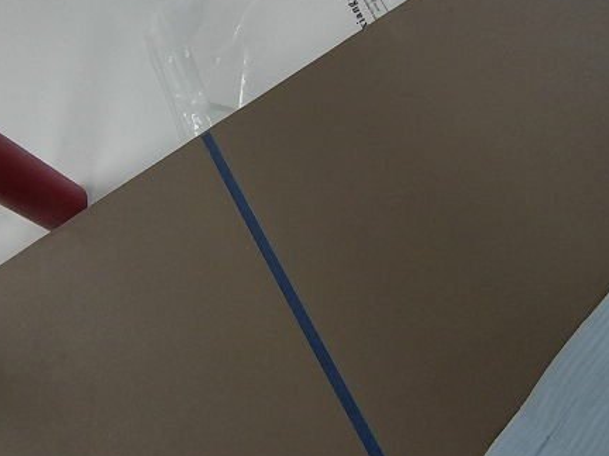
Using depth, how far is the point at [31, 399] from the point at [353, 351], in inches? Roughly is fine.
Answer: 12
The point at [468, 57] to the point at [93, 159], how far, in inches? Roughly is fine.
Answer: 19
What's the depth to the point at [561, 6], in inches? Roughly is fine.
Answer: 23
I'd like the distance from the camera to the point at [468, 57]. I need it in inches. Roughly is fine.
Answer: 23
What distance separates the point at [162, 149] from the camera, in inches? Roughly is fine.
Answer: 31
